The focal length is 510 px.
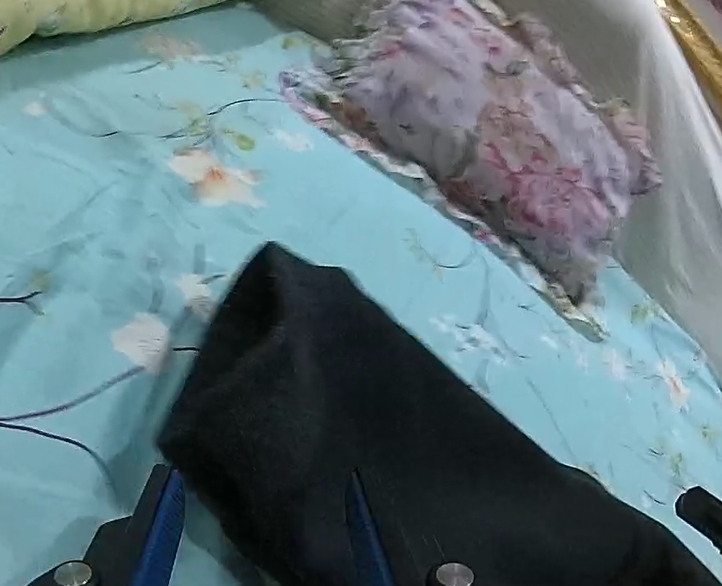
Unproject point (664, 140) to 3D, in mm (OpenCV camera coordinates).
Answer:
(434, -220, 597)

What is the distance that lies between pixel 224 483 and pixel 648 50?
27.04 inches

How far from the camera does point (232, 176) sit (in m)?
0.295

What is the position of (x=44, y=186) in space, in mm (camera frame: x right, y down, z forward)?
(-137, -51, 189)

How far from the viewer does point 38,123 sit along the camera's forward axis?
0.216 meters

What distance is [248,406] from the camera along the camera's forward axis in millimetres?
146

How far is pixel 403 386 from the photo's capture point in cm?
20.2

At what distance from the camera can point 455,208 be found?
505mm

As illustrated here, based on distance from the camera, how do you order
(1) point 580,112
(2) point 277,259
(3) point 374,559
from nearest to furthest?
(3) point 374,559 < (2) point 277,259 < (1) point 580,112

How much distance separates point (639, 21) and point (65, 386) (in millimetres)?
703

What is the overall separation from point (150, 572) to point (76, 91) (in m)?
0.288

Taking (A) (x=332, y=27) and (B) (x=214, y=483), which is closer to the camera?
(B) (x=214, y=483)

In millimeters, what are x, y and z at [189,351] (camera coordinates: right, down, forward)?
(-66, 22, 186)

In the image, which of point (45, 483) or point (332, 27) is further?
point (332, 27)

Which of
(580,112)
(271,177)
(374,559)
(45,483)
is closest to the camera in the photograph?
(374,559)

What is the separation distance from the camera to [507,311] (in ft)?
1.427

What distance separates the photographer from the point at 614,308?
25.55 inches

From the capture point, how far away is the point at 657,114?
576 mm

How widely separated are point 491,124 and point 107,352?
1.445 ft

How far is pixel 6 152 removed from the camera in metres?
0.186

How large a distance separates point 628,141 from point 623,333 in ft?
0.823

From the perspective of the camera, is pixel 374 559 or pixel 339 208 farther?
pixel 339 208

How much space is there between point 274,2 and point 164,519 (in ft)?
1.939
